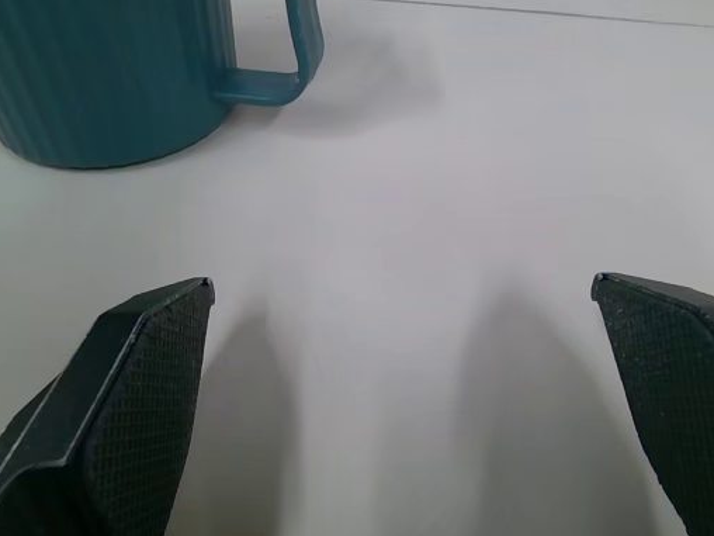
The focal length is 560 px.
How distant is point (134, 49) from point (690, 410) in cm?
13.4

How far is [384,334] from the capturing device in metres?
0.119

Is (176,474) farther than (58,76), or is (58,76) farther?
(58,76)

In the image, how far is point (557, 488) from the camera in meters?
0.096

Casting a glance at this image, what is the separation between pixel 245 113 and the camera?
17.8cm

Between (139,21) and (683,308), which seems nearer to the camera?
(683,308)

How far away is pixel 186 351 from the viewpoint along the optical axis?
0.084 metres

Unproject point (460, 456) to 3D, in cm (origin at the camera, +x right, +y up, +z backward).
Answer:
(1.9, -3.4, -10.0)

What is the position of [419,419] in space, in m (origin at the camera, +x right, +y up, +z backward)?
(0.012, -0.029, -0.105)

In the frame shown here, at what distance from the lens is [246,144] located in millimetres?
168

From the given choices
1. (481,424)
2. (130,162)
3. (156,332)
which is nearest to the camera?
(156,332)

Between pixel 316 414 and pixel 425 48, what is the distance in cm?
15.0

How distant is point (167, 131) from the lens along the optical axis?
5.92 inches

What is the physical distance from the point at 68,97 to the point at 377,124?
3.40 inches

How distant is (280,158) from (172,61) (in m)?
0.040

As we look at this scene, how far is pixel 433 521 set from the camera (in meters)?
0.093

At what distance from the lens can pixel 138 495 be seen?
2.58 inches

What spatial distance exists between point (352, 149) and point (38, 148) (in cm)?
8.6

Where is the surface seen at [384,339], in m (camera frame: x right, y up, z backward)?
(0.006, -0.015, -0.117)

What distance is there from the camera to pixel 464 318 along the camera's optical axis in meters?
0.122

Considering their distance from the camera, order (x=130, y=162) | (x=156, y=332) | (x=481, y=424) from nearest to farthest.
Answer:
1. (x=156, y=332)
2. (x=481, y=424)
3. (x=130, y=162)

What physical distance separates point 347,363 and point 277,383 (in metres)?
0.015
